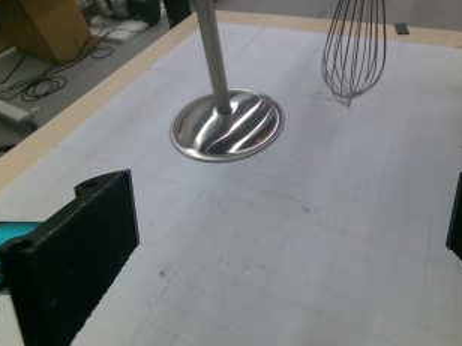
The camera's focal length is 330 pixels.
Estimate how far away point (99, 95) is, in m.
0.507
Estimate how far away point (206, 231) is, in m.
0.316
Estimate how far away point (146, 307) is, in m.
0.268
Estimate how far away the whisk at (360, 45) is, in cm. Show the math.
True size ≈ 9.8 cm
Edge pixels: (326, 42), (386, 48)
Size in the image = √((386 − 326)² + (48 − 42)²) = 60 px
Depth = focal length × true size / size in the image = 330 × 9.8 / 60 = 53.9 cm
